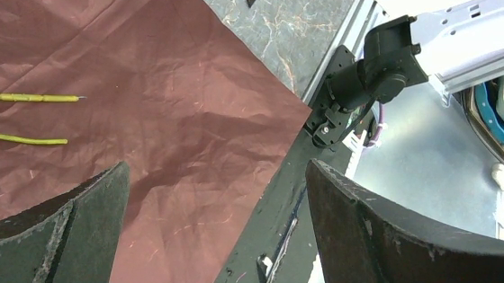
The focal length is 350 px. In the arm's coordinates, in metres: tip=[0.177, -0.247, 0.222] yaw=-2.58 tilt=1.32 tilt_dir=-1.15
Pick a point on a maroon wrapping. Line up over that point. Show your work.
Maroon wrapping: at (55, 1)
Going straight down, the gripper lands at: (105, 225)
Error right in the picture ≈ -0.081 m
Error up in the picture ≈ 0.217 m
Picture right, in the arm's axes = (cos(yaw), sin(yaw)) = (cos(-2.58), sin(-2.58)) = (-0.846, -0.533)
Picture up, in the arm's axes = (-sin(yaw), cos(yaw)) = (0.533, -0.846)
Move = error right * picture right + error up * picture up = -0.081 * (-0.846, -0.533) + 0.217 * (0.533, -0.846) = (0.184, -0.140) m
Goal = tip + move = (0.177, -0.247) + (0.184, -0.140) = (0.361, -0.387) m
Distance to move = sqrt(0.184^2 + (-0.140)^2) = 0.231 m
Lined up before moving (within 0.02 m)? 0.231 >= 0.02, so no
